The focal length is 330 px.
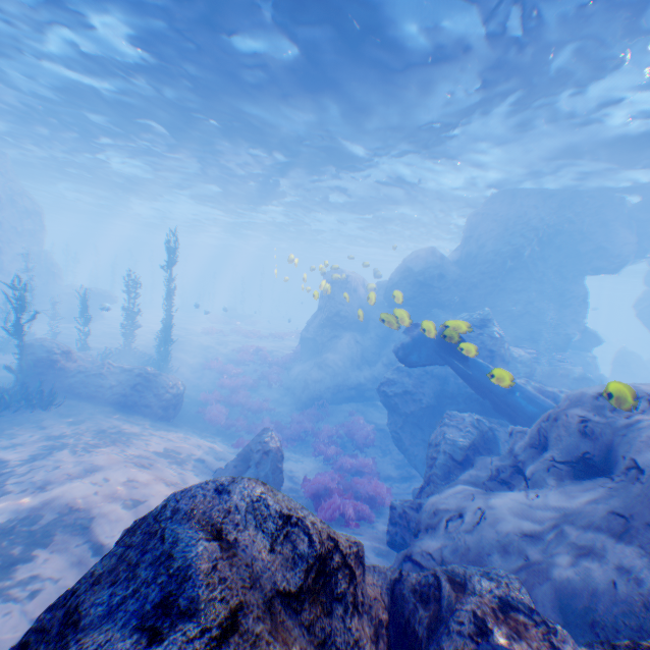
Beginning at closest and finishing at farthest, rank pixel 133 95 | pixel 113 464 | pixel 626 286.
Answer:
1. pixel 113 464
2. pixel 133 95
3. pixel 626 286

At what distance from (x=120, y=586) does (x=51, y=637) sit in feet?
1.08

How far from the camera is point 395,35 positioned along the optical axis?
956cm

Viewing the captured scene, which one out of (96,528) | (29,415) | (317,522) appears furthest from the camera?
(29,415)

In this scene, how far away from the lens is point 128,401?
13.5m

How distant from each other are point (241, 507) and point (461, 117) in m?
16.0

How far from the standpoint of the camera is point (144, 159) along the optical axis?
2254cm

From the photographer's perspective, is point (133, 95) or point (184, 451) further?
point (133, 95)

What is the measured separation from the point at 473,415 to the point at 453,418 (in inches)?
26.7

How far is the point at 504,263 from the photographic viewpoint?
19668 millimetres

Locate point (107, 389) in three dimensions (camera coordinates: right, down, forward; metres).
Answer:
(-8.88, 2.65, 13.32)

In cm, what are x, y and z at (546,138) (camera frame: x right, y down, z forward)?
(955, -805, 1405)

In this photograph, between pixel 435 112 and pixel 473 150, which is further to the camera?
pixel 473 150

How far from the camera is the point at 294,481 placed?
1159 centimetres

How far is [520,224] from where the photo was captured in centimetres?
1931

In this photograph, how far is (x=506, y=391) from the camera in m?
11.0

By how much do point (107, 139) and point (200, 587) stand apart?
25.4m

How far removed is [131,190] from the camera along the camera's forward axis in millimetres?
31438

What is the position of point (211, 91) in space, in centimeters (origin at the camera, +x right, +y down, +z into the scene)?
(-469, -965, 1348)

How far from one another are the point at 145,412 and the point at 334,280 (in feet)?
37.8

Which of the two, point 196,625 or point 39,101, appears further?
point 39,101

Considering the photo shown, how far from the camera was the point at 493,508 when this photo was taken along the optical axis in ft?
17.5

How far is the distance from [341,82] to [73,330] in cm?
2544
